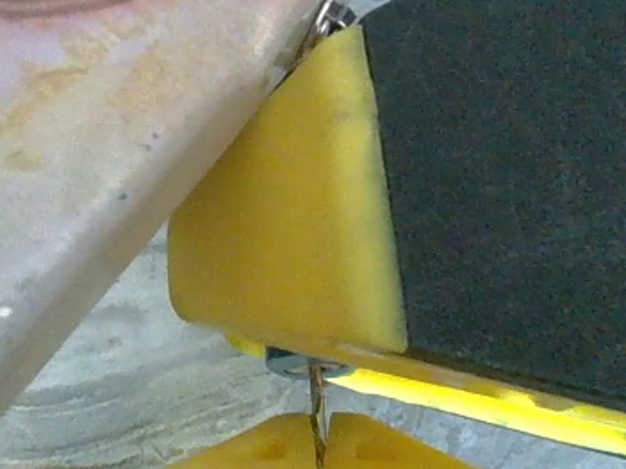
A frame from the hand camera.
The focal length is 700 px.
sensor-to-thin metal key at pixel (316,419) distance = 8.9 cm
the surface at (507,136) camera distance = 6.4 cm
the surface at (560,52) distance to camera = 6.2 cm
